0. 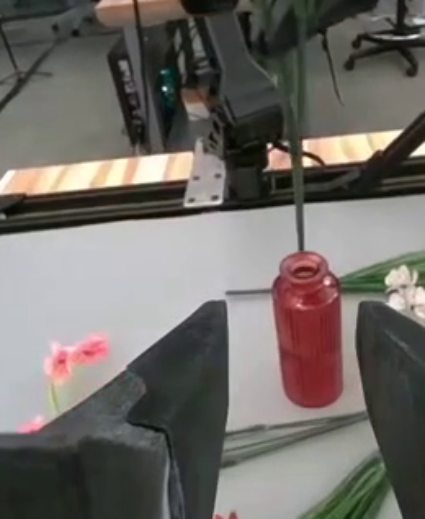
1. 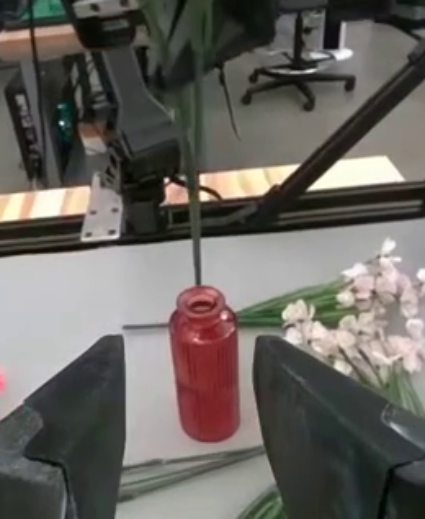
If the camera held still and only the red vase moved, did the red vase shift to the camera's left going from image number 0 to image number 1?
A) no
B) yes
B
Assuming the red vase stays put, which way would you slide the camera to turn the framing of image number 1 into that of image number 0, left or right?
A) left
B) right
A
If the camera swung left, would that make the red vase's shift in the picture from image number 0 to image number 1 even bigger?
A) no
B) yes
A
